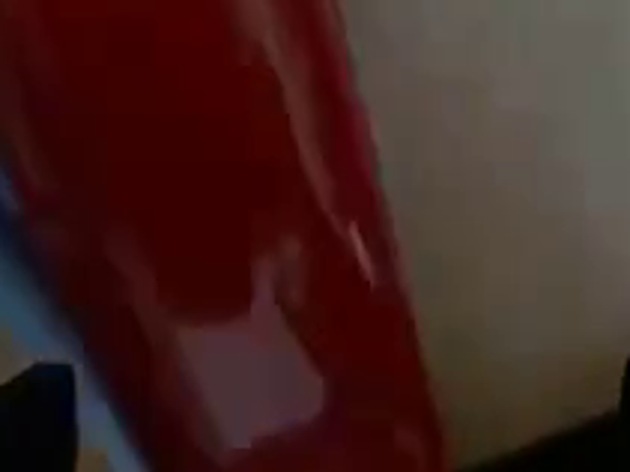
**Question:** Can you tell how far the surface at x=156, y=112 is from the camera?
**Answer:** 3.6 in

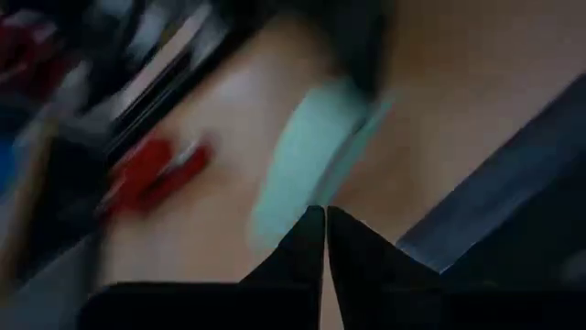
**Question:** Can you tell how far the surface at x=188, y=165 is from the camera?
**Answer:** 14.4 in

